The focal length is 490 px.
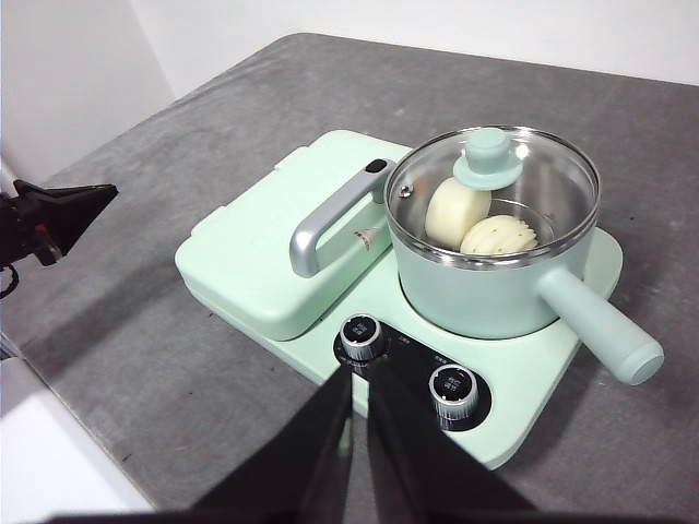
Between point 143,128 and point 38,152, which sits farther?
point 38,152

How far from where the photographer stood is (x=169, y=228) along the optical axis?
0.650 meters

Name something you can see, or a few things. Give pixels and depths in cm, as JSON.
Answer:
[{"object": "worktop", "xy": [165, 361], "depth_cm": 49.5}]

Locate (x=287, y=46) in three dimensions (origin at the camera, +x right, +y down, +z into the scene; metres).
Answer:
(-0.146, -0.445, 1.025)

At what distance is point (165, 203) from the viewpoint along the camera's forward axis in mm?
693

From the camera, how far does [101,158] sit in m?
0.819

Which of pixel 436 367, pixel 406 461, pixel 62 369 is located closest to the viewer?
pixel 406 461

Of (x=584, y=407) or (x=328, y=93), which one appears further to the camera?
(x=328, y=93)

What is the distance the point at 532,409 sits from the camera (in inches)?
13.37

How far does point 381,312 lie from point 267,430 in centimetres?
14.1

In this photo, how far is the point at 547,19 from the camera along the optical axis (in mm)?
734

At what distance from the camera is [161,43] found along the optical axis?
1.441 meters

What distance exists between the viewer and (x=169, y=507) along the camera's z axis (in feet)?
1.289

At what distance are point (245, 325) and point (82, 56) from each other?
1287mm

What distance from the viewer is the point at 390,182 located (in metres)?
0.399

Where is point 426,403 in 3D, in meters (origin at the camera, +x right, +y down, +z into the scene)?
(0.049, 0.102, 0.352)

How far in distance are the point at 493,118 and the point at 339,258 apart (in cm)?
39.3

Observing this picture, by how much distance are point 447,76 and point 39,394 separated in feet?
2.321
